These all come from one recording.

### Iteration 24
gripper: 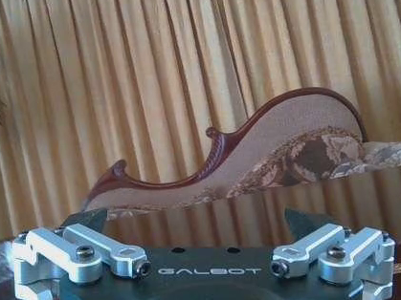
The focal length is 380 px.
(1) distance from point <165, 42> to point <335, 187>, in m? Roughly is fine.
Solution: 2.0 meters

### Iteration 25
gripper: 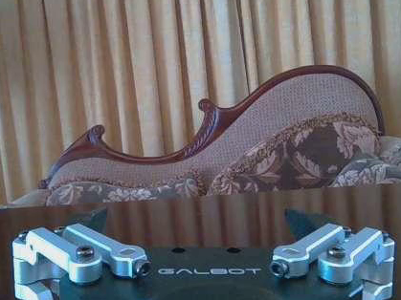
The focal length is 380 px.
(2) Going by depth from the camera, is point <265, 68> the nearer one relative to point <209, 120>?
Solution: No
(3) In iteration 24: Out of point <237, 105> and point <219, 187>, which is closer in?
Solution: Point <219, 187>
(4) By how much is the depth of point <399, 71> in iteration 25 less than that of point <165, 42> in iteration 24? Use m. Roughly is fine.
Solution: 0.4 meters
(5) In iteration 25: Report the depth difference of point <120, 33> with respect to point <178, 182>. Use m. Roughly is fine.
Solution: 0.6 meters
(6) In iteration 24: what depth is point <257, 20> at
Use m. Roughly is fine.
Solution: 2.6 meters
